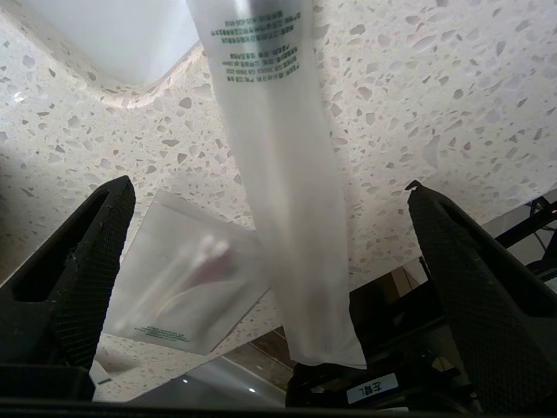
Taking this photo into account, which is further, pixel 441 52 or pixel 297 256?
pixel 297 256

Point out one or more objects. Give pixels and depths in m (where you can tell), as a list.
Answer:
- square clear sachet (178, 290)
- long clear-wrapped stick (285, 191)
- counter (451, 87): 0.129 m

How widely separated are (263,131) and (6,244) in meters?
0.134

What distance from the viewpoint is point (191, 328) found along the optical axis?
0.638 feet

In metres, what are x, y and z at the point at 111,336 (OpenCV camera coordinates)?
(-0.099, 0.075, 0.215)

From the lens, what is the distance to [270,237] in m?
0.159

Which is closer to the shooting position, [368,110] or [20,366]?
[20,366]

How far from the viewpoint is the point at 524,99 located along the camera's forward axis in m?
0.134

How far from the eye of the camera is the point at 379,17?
115 mm

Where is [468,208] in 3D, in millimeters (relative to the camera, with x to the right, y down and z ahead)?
(76, 0, 161)

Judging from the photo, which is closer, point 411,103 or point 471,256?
point 471,256

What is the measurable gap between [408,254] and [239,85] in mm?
110

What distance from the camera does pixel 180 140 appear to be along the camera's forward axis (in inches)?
5.40

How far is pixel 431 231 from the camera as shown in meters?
0.121

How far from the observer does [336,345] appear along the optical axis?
0.655ft

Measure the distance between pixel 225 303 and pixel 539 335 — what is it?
0.133 m

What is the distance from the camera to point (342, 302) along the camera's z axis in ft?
0.598

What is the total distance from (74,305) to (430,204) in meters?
0.104
